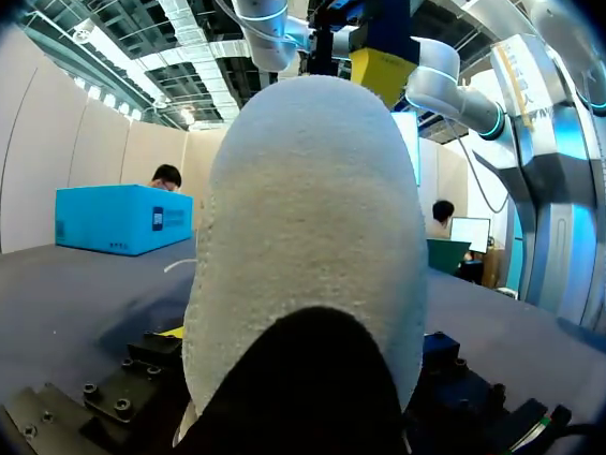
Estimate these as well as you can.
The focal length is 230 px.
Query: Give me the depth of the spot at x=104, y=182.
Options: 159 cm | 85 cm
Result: 159 cm
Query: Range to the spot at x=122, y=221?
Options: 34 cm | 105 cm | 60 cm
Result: 34 cm
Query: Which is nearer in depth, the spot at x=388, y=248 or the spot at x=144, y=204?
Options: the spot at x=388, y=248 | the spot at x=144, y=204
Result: the spot at x=388, y=248
